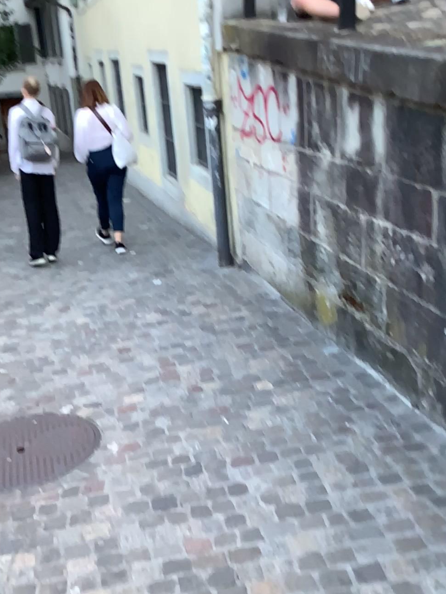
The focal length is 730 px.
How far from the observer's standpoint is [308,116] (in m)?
4.01

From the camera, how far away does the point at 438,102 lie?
2.58m

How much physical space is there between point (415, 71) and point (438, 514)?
1.57 m

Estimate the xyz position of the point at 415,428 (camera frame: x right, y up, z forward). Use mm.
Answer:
(799, -549, 3070)

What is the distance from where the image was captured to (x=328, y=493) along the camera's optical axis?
2.65m

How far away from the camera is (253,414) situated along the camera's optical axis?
337 centimetres

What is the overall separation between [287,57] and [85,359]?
208 cm

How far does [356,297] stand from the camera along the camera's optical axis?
3.78 meters

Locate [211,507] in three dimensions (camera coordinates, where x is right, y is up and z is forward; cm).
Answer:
(-4, -77, 265)

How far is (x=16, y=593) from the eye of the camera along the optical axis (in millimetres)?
2271

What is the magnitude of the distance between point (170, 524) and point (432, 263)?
1.43 m

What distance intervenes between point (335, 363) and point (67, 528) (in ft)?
5.74

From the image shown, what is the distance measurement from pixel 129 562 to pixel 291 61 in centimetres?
280

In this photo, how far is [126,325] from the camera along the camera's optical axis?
481 cm

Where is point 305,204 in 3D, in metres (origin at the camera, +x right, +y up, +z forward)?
(0.48, 0.53, 4.29)

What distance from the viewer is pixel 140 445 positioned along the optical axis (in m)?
3.20

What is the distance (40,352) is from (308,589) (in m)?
2.78

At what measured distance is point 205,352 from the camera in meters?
4.18
